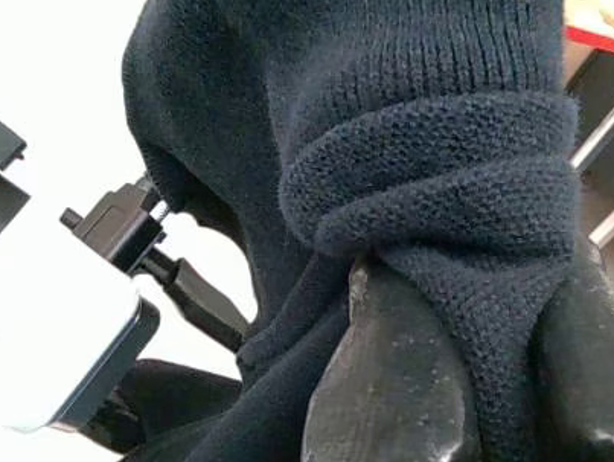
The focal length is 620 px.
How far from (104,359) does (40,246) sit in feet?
0.159

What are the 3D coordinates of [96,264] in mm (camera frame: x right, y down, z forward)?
(-61, 10, 187)

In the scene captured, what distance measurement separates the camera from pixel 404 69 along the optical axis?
2.75 inches

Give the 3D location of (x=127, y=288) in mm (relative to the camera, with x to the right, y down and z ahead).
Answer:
(-50, 16, 178)

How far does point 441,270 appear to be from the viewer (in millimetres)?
63

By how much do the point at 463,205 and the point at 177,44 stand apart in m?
0.068

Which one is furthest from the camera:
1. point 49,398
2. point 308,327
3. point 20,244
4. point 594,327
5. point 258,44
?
point 20,244

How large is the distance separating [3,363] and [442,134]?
0.495ft

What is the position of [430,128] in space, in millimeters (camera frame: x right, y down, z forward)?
(13, -11, 64)

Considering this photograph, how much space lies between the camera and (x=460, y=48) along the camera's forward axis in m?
0.069

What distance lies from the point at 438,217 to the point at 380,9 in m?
0.028

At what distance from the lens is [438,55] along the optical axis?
0.226 feet

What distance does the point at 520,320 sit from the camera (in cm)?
6.0

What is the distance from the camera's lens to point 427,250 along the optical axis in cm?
6.6

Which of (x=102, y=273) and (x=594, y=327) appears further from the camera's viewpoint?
(x=102, y=273)

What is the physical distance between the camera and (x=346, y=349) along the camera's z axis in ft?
0.202

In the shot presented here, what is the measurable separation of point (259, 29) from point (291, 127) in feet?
0.065

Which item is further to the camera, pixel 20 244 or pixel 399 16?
pixel 20 244

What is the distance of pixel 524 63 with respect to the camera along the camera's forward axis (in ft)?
0.226

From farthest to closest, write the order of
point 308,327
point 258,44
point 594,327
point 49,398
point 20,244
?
point 20,244, point 49,398, point 308,327, point 258,44, point 594,327

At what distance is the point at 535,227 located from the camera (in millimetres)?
63

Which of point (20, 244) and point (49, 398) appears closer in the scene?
point (49, 398)
